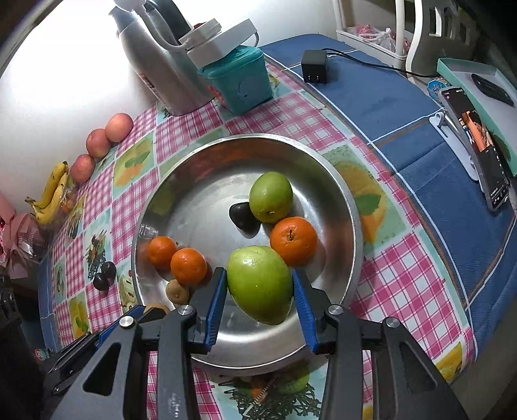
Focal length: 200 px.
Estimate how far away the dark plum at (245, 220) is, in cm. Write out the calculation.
True size ≈ 3.3 cm
Edges: (235, 203), (252, 232)
Size in pixels = √((252 - 235)² + (232 - 203)²) = 34 px
Depth = focal length × true size / size in pixels = 200 × 3.3 / 34 = 19.4 cm
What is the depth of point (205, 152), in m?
0.208
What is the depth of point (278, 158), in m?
0.191
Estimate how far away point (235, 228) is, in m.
0.199
